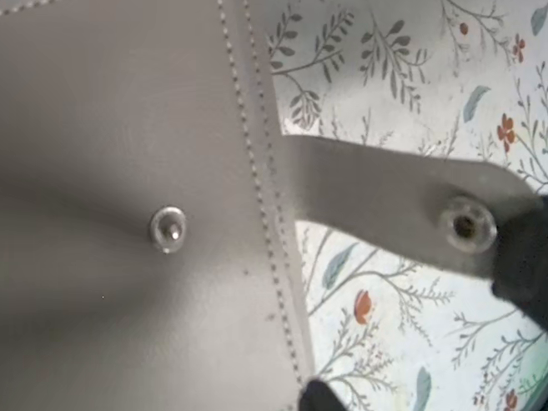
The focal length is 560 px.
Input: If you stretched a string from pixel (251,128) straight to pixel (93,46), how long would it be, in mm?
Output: 38 mm
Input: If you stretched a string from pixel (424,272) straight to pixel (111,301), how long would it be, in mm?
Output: 182 mm
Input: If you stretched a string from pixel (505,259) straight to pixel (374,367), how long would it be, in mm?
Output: 142 mm
